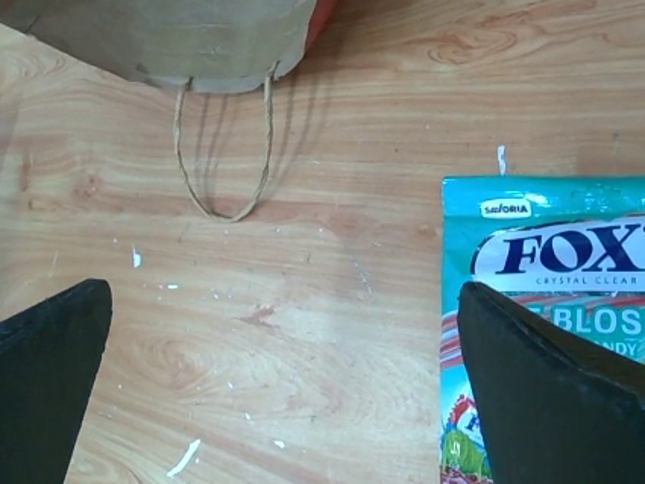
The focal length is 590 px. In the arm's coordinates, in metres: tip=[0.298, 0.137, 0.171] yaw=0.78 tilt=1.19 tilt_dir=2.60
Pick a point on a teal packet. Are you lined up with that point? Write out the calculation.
Teal packet: at (615, 299)
Spot straight below the gripper: (468, 333)
Gap right in the image: about 0.066 m
Gap up in the image: about 0.009 m
Image right, in the arm's axes = (cos(yaw), sin(yaw)) = (cos(0.78), sin(0.78)) = (0.711, 0.703)
Image up, in the arm's axes = (-sin(yaw), cos(yaw)) = (-0.703, 0.711)
Move = gap right * image right + gap up * image up = 0.066 * (0.711, 0.703) + 0.009 * (-0.703, 0.711) = (0.041, 0.053) m
Target = tip + move = (0.298, 0.137) + (0.041, 0.053) = (0.339, 0.190) m
Length of the move = sqrt(0.041^2 + 0.053^2) = 0.067 m
Lined up (within 0.02 m)? 0.067 >= 0.02, so no
